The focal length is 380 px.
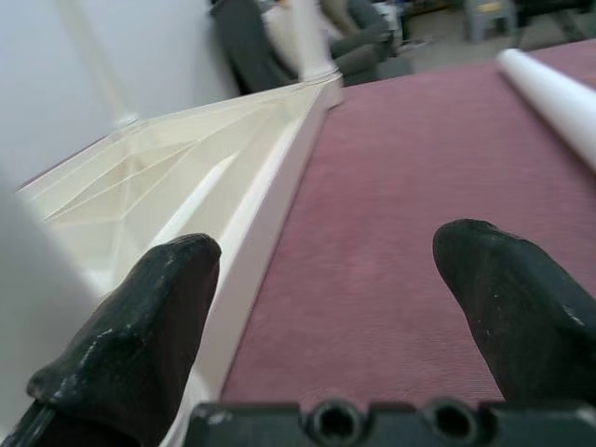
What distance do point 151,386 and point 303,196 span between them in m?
0.283

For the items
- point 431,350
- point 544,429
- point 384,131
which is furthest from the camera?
point 384,131

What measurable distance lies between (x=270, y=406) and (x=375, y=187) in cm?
27.1

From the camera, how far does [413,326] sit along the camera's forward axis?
18.1 cm

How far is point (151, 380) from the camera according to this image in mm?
63

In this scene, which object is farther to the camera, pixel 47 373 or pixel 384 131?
pixel 384 131

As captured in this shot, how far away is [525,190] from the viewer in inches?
9.76

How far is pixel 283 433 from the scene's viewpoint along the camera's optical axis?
0.051 m

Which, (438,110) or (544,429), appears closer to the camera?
(544,429)

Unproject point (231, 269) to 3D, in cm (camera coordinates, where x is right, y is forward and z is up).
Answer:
(-3.9, 21.6, -2.9)

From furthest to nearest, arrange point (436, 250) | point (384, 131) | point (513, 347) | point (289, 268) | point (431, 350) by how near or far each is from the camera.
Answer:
point (384, 131), point (289, 268), point (431, 350), point (436, 250), point (513, 347)

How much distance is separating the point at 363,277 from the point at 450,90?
365 millimetres

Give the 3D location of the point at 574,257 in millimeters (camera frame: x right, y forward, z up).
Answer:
(138, 188, -19)

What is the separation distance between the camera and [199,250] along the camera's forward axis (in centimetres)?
8.7

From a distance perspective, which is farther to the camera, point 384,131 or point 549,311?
point 384,131

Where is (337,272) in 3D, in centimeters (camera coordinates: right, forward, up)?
(2.4, 23.3, -3.3)

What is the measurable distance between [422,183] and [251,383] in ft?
0.646

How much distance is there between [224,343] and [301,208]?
0.148 m

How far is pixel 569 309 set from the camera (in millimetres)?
61

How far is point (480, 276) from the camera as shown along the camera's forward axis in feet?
0.271

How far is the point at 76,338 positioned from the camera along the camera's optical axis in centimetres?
6.0

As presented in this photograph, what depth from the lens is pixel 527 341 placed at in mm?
68

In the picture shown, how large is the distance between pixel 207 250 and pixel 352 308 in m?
0.129
